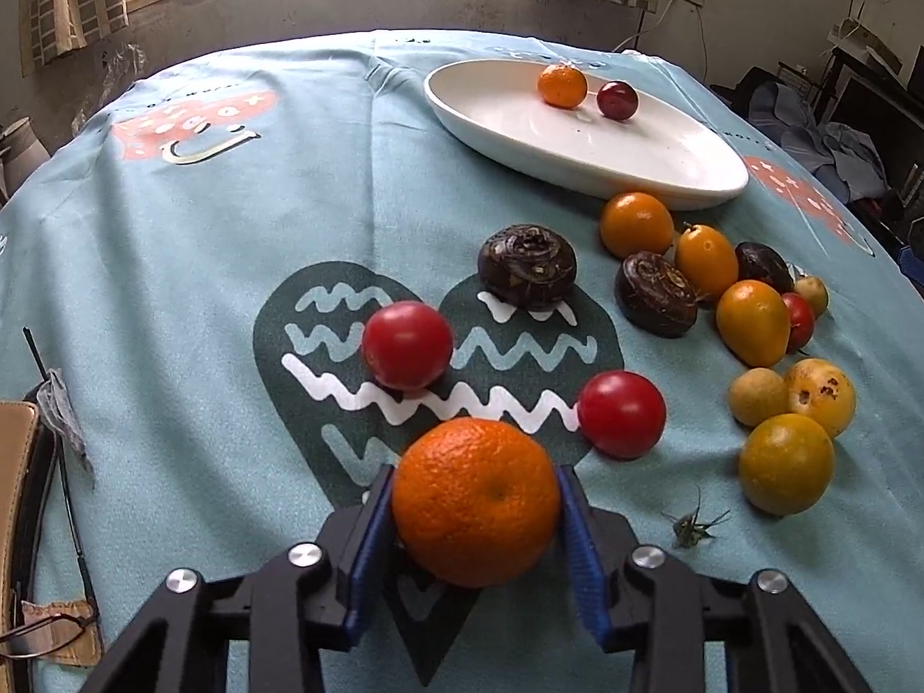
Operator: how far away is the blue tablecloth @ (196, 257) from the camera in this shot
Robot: ~0.165 metres
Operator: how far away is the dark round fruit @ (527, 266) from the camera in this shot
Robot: ~0.171 metres
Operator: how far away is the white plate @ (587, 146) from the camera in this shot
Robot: ~0.283 metres
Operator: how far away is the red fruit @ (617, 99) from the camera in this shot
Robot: ~0.319 metres
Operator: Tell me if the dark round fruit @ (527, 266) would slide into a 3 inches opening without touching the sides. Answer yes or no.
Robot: yes
